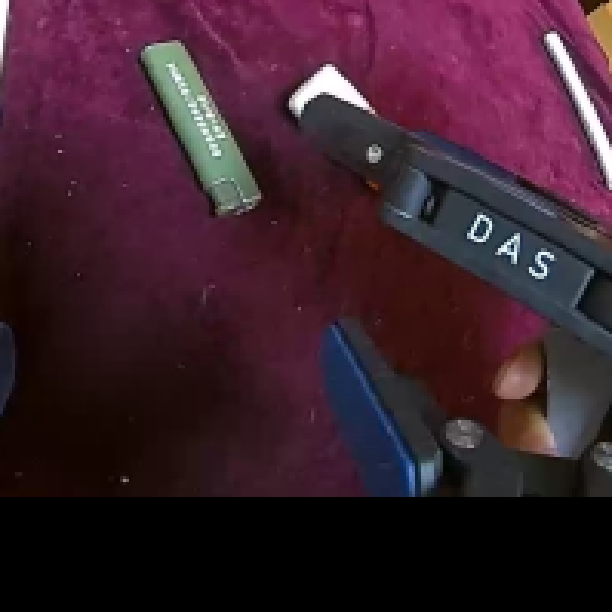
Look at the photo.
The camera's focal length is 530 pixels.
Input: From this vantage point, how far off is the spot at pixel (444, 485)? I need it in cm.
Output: 7.5 centimetres
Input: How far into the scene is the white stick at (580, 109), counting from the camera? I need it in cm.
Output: 39.1 centimetres
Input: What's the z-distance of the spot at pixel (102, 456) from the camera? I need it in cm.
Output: 15.5 centimetres
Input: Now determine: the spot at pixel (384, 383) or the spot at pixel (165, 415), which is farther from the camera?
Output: The spot at pixel (165, 415)
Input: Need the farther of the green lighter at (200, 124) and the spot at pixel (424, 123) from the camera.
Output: The spot at pixel (424, 123)
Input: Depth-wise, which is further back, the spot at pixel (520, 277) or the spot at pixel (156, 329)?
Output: The spot at pixel (156, 329)
